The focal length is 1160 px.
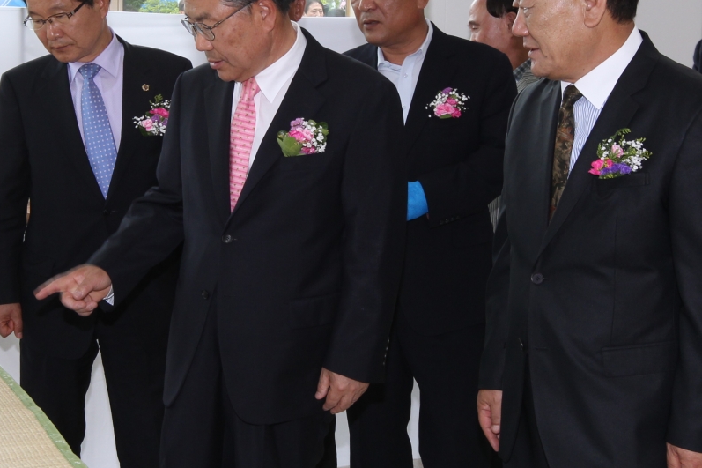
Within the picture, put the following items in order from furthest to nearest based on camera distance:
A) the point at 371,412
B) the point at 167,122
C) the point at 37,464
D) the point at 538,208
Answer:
the point at 371,412 > the point at 167,122 > the point at 538,208 > the point at 37,464

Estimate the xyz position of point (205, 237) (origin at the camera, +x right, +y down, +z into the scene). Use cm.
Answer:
(-28, 1, 226)

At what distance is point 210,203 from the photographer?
2254 millimetres

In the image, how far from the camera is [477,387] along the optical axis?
10.0ft

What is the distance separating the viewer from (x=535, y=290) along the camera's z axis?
6.58ft

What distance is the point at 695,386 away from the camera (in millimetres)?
1894

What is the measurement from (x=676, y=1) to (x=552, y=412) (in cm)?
428

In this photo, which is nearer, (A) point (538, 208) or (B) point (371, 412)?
(A) point (538, 208)

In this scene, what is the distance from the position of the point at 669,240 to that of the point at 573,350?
0.78 ft

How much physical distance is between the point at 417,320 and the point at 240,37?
1.10m

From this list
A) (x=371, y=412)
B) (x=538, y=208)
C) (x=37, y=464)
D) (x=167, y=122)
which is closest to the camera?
(x=37, y=464)

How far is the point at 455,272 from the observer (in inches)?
118

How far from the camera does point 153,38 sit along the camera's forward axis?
466 cm

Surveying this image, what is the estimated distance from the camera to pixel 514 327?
2100 mm

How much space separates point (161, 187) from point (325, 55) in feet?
1.58

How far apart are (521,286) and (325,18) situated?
3204 millimetres

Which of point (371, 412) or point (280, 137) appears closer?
point (280, 137)

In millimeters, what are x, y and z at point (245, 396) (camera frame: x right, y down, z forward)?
(-202, 309, 2213)

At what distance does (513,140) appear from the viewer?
2.19 meters

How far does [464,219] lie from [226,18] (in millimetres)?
1107

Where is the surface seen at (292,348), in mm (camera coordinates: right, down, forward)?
(-112, 219, 2226)

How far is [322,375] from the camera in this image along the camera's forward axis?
2267mm

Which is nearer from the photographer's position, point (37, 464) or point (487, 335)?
point (37, 464)
